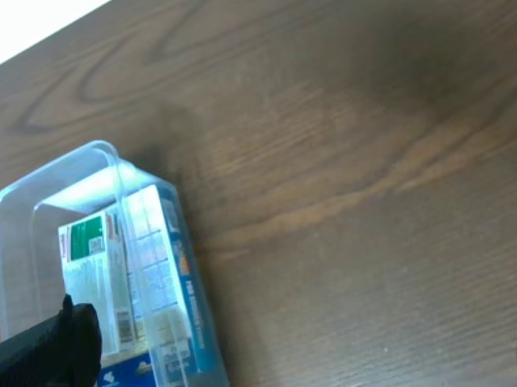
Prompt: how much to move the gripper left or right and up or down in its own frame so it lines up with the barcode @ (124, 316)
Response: 15.6 centimetres to the left, then 17.7 centimetres down.

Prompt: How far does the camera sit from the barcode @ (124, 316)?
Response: 35.6 centimetres.

